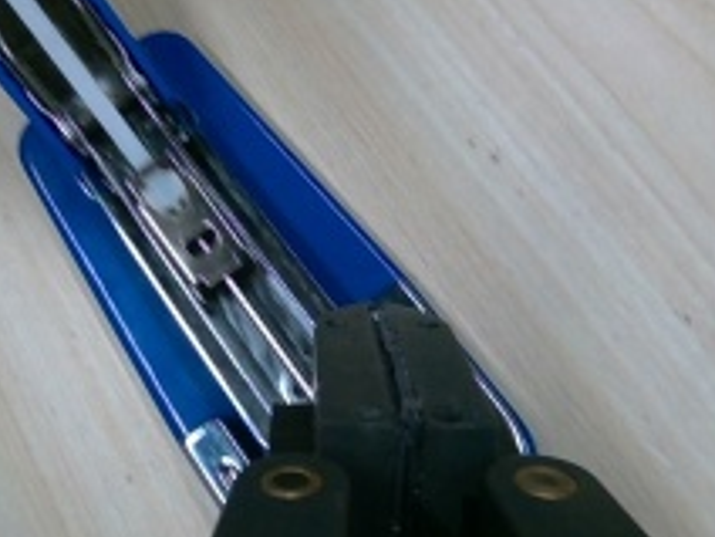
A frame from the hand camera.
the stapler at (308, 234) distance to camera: 15 centimetres
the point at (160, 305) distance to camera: 15 centimetres
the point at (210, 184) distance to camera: 14 centimetres
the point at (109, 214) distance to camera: 15 centimetres
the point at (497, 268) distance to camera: 16 centimetres
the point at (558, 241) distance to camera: 16 centimetres
